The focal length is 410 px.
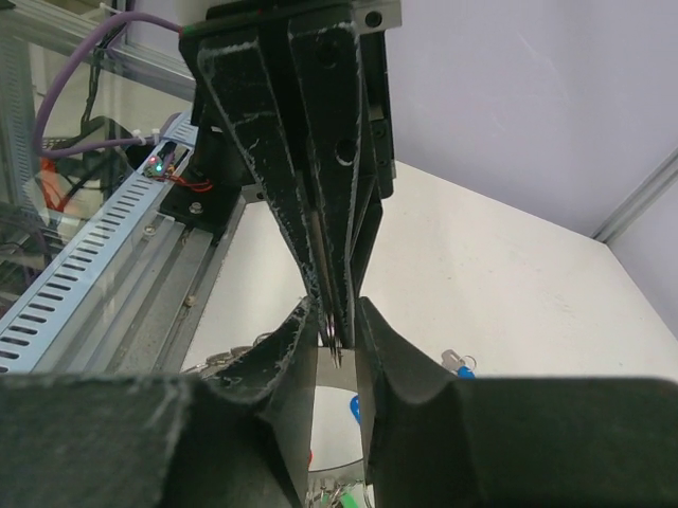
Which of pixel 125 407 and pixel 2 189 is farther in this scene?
pixel 2 189

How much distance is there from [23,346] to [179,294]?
0.115 meters

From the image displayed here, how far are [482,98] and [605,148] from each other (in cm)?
26.5

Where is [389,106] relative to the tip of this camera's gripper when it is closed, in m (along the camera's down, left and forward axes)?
(-0.083, -0.023, 0.030)

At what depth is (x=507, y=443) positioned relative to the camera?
31 mm

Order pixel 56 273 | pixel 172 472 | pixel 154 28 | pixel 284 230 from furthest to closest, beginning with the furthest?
pixel 154 28, pixel 56 273, pixel 284 230, pixel 172 472

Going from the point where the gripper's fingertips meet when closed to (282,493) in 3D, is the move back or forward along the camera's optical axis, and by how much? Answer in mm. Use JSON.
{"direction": "back", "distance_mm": 71}

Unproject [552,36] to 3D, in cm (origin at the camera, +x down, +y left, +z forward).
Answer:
(-35.4, -34.0, 65.6)

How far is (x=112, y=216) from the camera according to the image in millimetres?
403

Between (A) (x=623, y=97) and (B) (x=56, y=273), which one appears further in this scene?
(A) (x=623, y=97)

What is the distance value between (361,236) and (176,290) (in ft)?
0.758

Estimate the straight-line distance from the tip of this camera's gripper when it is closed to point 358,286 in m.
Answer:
0.041

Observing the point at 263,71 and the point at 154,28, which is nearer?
the point at 263,71

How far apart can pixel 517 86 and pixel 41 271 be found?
2.404 ft

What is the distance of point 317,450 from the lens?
0.995 feet

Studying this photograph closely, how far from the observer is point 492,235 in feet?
2.209

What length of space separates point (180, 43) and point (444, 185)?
2.153 feet

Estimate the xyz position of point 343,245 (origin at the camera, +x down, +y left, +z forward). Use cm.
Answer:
(-0.4, -0.1, 15.7)

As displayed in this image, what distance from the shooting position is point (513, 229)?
0.723m

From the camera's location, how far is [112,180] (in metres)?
0.448

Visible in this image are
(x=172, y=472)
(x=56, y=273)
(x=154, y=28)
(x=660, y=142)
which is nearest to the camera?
(x=172, y=472)

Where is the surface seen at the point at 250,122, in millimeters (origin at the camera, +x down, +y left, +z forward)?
(-47, 32, 144)

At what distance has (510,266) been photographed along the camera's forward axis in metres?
0.621

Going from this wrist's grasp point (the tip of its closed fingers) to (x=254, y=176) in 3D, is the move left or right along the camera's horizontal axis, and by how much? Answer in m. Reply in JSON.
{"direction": "left", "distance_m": 0.030}

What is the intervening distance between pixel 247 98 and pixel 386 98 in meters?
0.065

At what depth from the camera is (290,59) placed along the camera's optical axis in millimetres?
138

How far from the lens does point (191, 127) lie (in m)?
0.566
